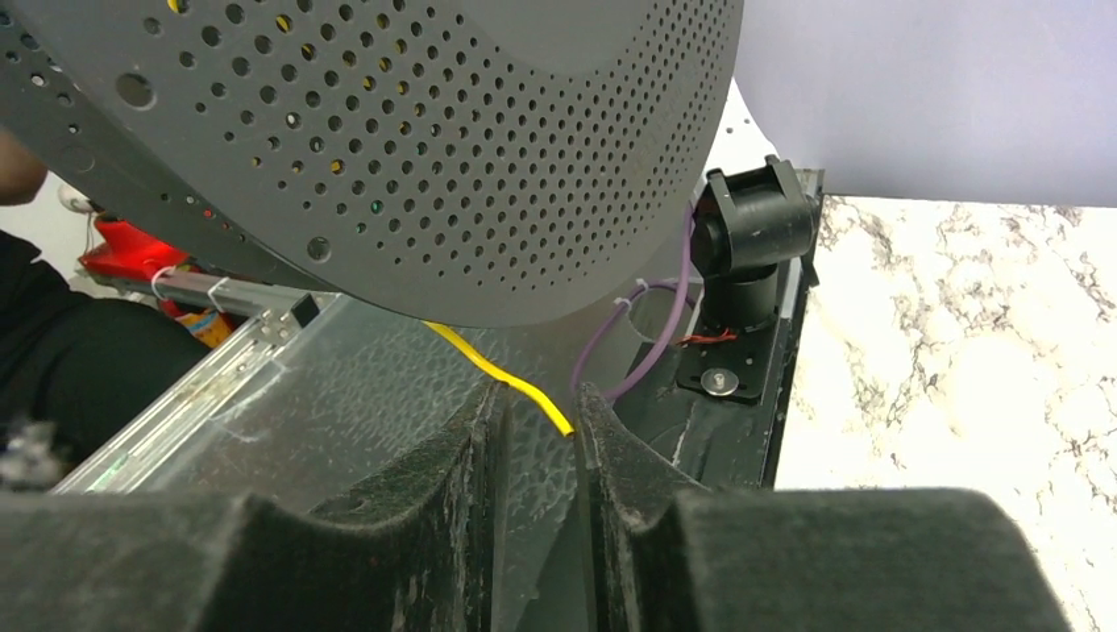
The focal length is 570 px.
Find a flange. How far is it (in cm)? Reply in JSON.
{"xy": [395, 145], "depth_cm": 9.3}
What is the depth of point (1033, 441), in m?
0.390
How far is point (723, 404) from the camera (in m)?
0.460
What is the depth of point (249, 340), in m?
0.642
